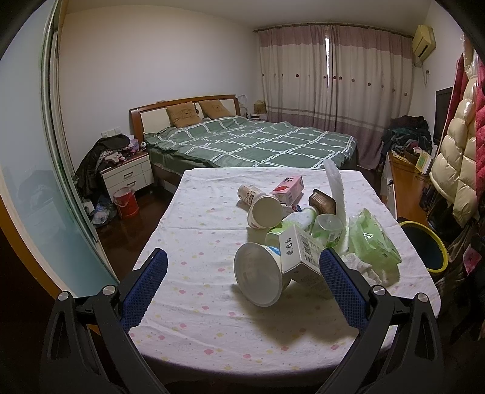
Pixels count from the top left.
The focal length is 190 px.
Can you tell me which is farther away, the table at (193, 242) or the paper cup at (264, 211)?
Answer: The table sits farther back.
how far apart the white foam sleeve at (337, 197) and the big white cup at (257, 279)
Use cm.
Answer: I get 22.1 centimetres.
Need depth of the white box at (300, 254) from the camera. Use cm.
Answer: 20.6 centimetres, roughly.
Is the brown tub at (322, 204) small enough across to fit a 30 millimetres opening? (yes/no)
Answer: No.
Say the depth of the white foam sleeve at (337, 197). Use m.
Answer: 0.336 metres from the camera.
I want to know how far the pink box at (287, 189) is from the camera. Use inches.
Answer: Approximately 17.0 inches.
